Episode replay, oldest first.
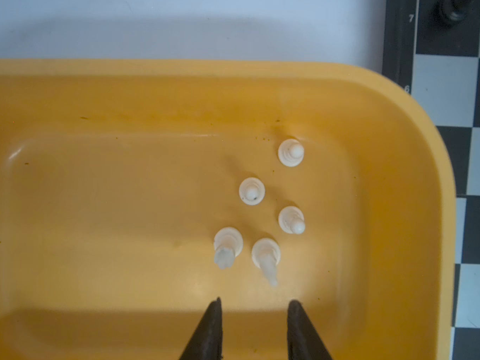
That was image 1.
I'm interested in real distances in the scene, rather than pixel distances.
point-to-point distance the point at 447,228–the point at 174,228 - 13.8 cm.
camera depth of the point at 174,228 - 15.4 cm.
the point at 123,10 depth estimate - 15.1 cm.
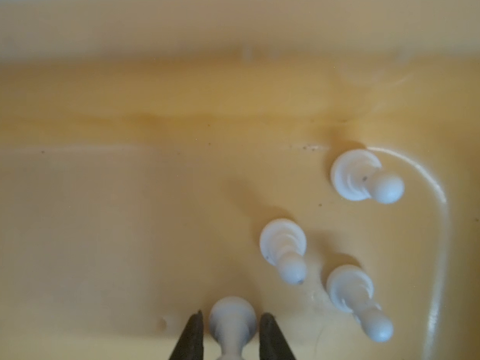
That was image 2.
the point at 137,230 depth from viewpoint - 9.3 cm.
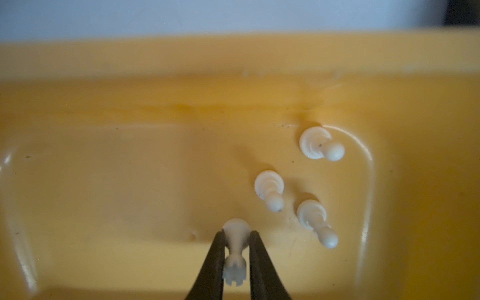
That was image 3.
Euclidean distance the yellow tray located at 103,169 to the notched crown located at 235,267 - 8.8 cm.
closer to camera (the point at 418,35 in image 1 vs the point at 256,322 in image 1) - The point at 418,35 in image 1.
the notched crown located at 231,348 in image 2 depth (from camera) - 8.6 cm.
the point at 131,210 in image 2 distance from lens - 9.1 cm.
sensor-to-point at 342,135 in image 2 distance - 8.5 cm.
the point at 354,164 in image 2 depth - 8.2 cm.
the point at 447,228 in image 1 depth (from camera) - 8.4 cm.
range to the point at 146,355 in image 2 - 10.4 cm.
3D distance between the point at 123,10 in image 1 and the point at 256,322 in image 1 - 20.1 cm.
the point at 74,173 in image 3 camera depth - 9.9 cm.
